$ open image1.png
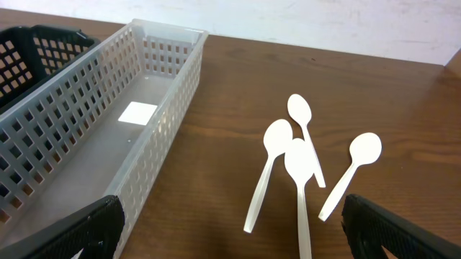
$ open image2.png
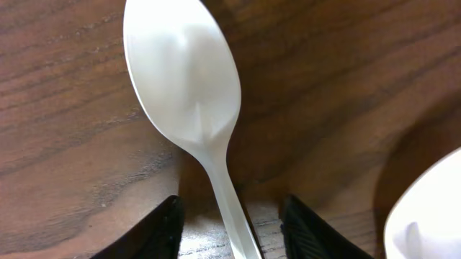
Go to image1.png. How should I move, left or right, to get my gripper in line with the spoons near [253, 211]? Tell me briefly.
Right, no doubt.
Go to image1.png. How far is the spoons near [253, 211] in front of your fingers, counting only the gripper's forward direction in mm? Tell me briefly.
117 mm more.
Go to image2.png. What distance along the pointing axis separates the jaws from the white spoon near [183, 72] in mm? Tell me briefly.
About 17 mm, forward only.
